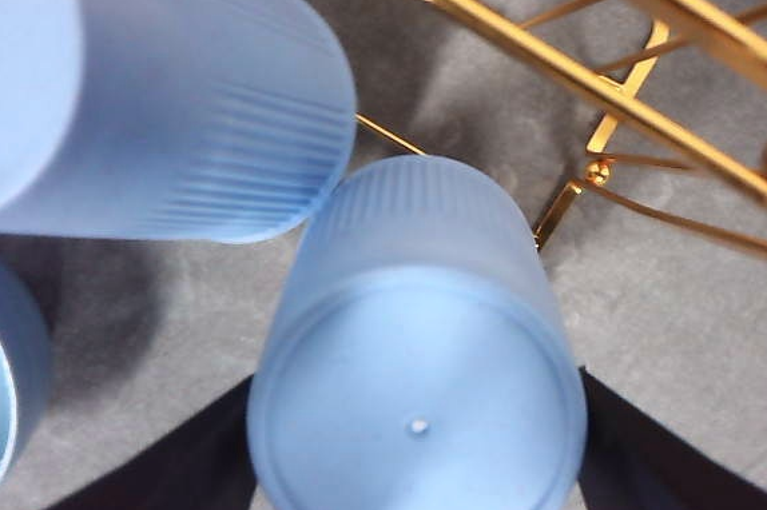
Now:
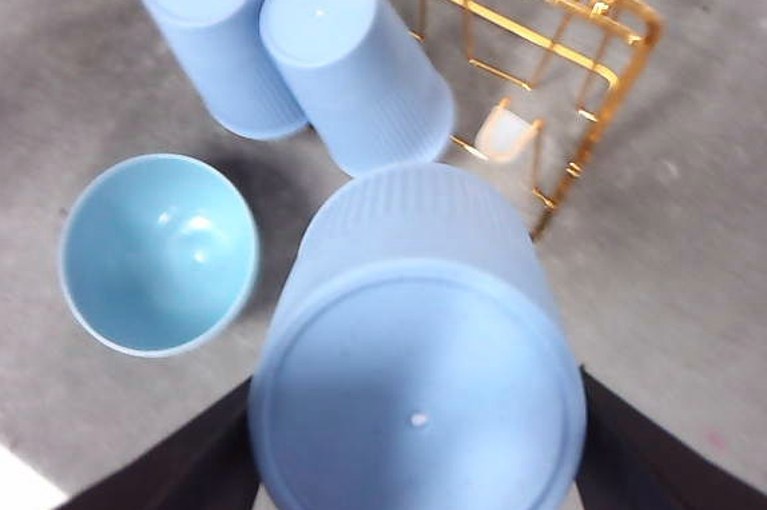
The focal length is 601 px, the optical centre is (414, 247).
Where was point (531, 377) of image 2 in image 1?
moved
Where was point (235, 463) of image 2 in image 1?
on the gripper
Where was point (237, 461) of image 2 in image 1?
on the gripper
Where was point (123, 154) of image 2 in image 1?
out of view
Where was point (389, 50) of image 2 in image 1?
[147, 122]
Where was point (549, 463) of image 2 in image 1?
moved
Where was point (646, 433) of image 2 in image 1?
on the gripper
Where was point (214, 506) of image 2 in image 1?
on the gripper
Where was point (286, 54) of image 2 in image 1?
out of view
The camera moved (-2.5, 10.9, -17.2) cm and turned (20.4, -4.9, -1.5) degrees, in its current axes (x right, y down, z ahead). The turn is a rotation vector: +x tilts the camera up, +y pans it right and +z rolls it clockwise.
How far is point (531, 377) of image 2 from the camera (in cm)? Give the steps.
Match in image 1: it moved, so can't triangulate
Depth by eye ≈ 9.8 cm
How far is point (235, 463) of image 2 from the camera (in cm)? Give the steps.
Match in image 1: it moves with the camera, so can't triangulate
Depth by eye ≈ 10.2 cm
